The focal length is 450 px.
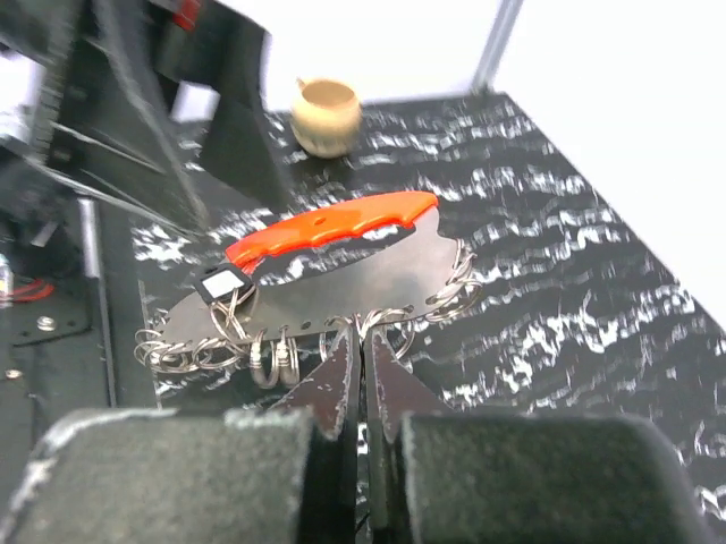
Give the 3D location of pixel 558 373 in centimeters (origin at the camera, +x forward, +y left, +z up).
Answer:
(51.8, -22.4, -11.3)

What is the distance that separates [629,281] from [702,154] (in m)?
0.189

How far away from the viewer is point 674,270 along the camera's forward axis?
65.3 cm

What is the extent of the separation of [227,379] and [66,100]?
0.317 m

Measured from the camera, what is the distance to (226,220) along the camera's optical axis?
22.61 inches

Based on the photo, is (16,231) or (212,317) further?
(16,231)

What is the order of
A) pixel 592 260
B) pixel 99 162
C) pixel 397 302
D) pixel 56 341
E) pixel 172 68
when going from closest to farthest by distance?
pixel 397 302, pixel 99 162, pixel 172 68, pixel 56 341, pixel 592 260

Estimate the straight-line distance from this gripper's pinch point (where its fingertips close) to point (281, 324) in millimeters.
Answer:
38

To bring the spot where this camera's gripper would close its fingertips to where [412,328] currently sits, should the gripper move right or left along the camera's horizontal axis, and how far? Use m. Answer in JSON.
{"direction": "right", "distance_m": 0.052}

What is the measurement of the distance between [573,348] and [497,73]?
0.608 metres

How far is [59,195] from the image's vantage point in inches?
16.45

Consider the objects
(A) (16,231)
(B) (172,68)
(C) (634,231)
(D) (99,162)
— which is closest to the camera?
(D) (99,162)

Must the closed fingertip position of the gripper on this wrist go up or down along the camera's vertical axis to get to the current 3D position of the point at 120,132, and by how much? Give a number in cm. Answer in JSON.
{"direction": "up", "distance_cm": 8.6}

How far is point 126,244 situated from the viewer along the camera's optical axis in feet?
1.743

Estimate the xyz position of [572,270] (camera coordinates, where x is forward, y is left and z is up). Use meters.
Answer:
(0.621, -0.287, 0.009)

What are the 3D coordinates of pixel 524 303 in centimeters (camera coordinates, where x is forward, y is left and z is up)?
(57.3, -20.3, -3.4)

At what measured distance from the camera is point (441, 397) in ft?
0.280

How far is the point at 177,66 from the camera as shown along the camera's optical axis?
251 mm

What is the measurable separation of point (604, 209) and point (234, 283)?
686 mm

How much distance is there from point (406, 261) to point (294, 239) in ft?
0.246

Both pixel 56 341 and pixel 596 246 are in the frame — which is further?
pixel 596 246

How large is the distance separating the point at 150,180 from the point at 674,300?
67.7 cm

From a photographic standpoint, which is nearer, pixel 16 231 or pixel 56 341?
pixel 16 231

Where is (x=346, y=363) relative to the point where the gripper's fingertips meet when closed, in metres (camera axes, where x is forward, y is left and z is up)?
(-0.043, 0.003, -0.001)

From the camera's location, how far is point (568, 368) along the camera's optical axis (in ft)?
1.720

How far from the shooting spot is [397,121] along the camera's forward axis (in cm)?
76.5

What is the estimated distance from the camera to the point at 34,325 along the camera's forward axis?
1.449 feet
